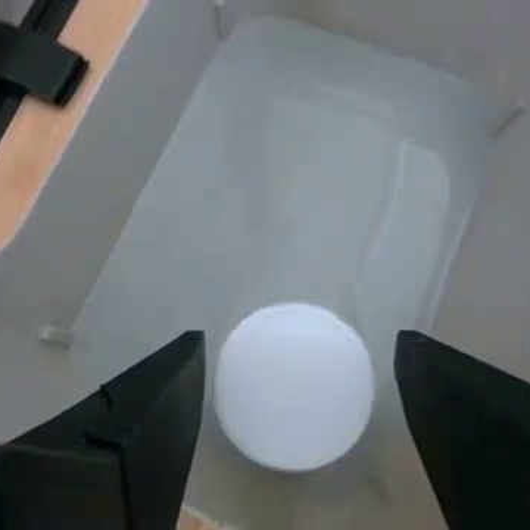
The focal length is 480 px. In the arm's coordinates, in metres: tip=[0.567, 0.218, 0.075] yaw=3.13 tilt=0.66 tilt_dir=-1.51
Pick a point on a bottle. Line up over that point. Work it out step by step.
Bottle: pixel (295, 386)
Spot straight below the gripper: (297, 348)
Error right in the picture ~ -0.001 m
Error up in the picture ~ -0.009 m
Picture right, in the arm's axes = (cos(yaw), sin(yaw)) = (cos(3.13), sin(3.13)) = (-1.000, 0.012)
Picture up, in the arm's axes = (-sin(yaw), cos(yaw)) = (-0.012, -1.000)
Move = error right * picture right + error up * picture up = -0.001 * (-1.000, 0.012) + (-0.009) * (-0.012, -1.000) = (0.001, 0.009) m
Goal = tip + move = (0.567, 0.218) + (0.001, 0.009) = (0.568, 0.227) m
Length of the move = sqrt(0.001**2 + 0.009**2) = 0.009 m
Lined up already (within 0.02 m)? 0.009 < 0.02, so yes
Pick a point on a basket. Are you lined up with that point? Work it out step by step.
Basket: pixel (147, 251)
Spot straight below the gripper: (297, 348)
Error right in the picture ~ -0.055 m
Error up in the picture ~ 0.047 m
Picture right, in the arm's axes = (cos(yaw), sin(yaw)) = (cos(3.13), sin(3.13)) = (-1.000, 0.012)
Picture up, in the arm's axes = (-sin(yaw), cos(yaw)) = (-0.012, -1.000)
Move = error right * picture right + error up * picture up = -0.055 * (-1.000, 0.012) + 0.047 * (-0.012, -1.000) = (0.054, -0.048) m
Goal = tip + move = (0.567, 0.218) + (0.054, -0.048) = (0.621, 0.170) m
Length of the move = sqrt(0.054**2 + (-0.048)**2) = 0.072 m
Lined up (within 0.02 m)? 0.072 >= 0.02, so no
